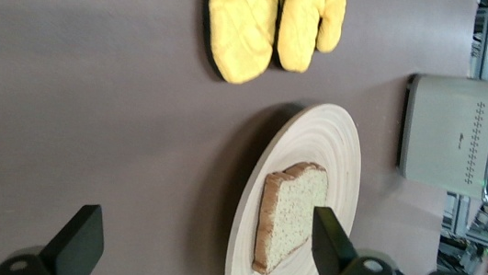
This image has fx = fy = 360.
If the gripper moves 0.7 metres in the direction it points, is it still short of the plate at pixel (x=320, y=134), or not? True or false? false
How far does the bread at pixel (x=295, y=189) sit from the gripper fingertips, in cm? 27.4 centimetres
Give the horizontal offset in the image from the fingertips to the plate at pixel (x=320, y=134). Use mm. 128 millimetres to the right
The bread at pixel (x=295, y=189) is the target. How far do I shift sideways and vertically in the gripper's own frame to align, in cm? 8.7 centimetres to the right and 7.5 centimetres down
